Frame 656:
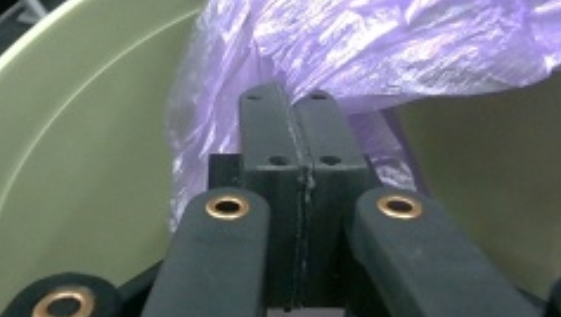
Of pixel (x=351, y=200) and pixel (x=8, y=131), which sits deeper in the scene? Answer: Pixel (x=8, y=131) is farther.
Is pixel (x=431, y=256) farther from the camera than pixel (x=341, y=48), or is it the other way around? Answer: Pixel (x=341, y=48), by depth.
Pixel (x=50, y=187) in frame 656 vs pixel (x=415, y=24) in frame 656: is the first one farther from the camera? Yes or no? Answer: Yes.
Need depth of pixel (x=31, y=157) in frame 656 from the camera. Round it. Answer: It's about 8 inches away.
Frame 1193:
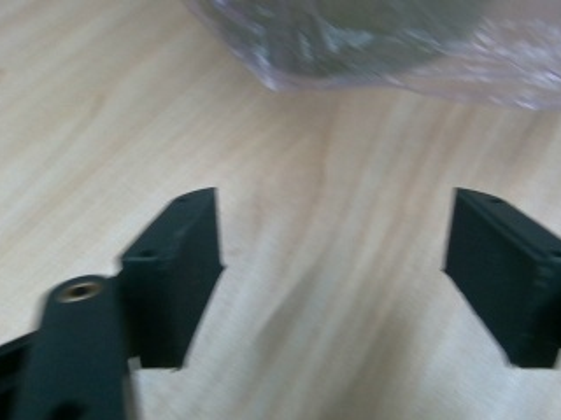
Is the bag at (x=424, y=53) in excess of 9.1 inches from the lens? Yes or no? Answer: No.
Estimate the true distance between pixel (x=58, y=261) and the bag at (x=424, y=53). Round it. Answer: It's about 7 inches.
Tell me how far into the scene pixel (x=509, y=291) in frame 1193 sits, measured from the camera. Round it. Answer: 3 inches.
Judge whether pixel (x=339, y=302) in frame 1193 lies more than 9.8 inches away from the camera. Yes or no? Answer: No.
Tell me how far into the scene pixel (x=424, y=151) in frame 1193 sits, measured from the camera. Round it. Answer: Close to 6 inches.
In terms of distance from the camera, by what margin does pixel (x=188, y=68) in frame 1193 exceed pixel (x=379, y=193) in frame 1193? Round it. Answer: Roughly 2 inches farther from the camera.
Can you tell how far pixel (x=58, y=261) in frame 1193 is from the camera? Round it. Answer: That's 6 inches.
